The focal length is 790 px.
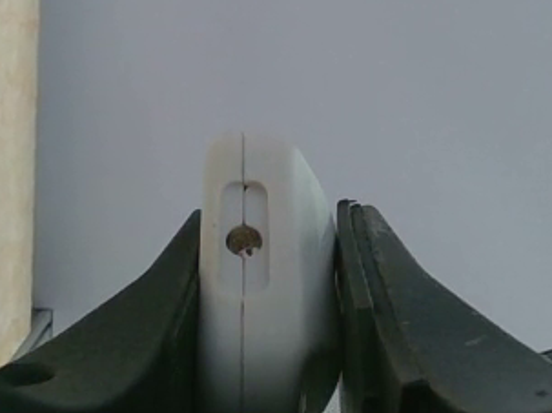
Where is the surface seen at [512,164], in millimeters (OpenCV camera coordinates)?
(259, -47, 859)

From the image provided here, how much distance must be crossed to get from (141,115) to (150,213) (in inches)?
4.33

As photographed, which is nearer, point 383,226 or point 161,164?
point 383,226

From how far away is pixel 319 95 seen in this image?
845 millimetres

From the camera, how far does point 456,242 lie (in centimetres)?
88.1

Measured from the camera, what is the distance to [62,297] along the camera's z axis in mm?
904

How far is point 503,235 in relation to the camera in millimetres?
878

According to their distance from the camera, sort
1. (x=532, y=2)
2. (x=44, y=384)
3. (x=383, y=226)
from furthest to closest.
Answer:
(x=532, y=2) > (x=383, y=226) > (x=44, y=384)

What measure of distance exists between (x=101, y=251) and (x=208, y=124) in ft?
0.618

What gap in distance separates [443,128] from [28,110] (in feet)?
1.418

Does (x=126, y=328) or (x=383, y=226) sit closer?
(x=126, y=328)

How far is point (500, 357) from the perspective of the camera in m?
0.085

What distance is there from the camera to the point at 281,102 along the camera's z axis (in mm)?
848

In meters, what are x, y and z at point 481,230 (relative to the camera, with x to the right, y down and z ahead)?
(0.228, 0.025, 0.877)

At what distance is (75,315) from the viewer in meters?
0.911

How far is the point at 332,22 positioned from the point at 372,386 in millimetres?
760

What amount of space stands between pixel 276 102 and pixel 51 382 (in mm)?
786

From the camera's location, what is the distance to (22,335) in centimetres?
81.8

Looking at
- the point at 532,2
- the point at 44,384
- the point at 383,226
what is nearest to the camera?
the point at 44,384

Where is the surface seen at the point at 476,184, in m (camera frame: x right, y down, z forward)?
(0.220, -0.025, 0.865)

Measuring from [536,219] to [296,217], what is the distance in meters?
0.808

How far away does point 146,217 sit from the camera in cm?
88.2
